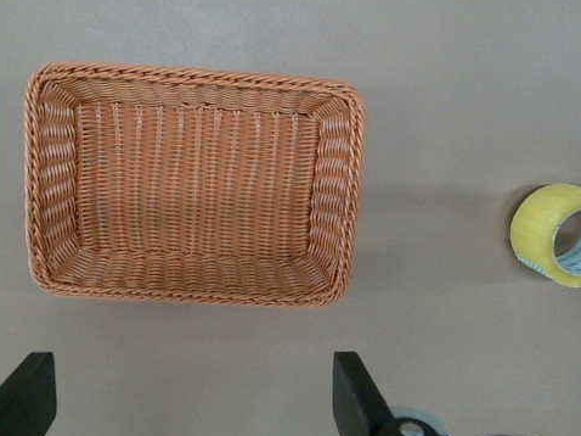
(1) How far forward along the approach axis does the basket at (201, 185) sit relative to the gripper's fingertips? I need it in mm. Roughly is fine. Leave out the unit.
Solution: 383
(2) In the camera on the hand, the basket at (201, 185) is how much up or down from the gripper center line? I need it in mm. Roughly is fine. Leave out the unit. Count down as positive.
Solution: -27
